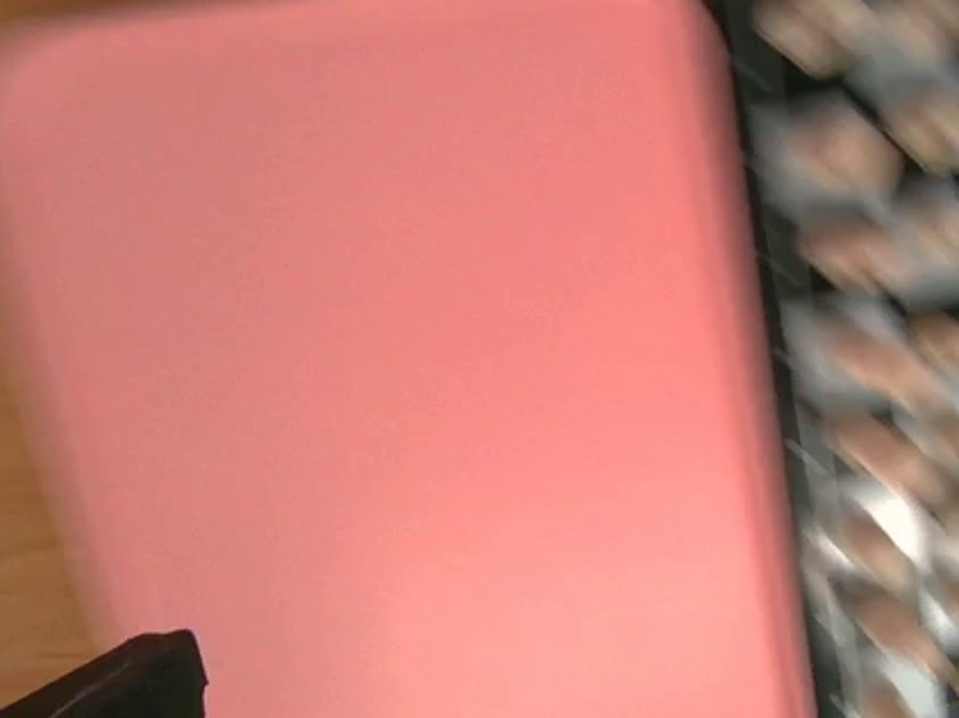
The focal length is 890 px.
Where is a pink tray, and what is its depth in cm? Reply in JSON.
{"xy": [369, 262], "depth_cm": 28.4}
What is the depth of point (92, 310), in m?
0.275
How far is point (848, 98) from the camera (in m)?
0.284
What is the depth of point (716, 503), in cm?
31.0
